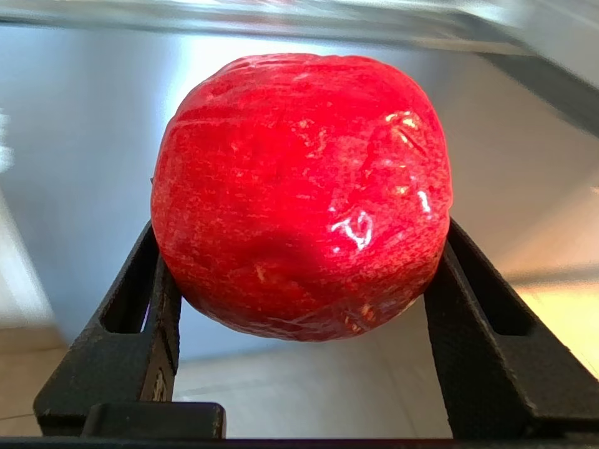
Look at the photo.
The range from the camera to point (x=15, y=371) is 84.3 cm.
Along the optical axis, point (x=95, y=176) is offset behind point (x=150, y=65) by 7.9 cm.
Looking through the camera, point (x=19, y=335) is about 84.0 cm away.
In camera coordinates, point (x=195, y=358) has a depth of 94.1 cm.
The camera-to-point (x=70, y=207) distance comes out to 54.0 cm.
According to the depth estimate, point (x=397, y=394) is 97.8 cm from the camera.
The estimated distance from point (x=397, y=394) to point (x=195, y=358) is 48.9 cm.
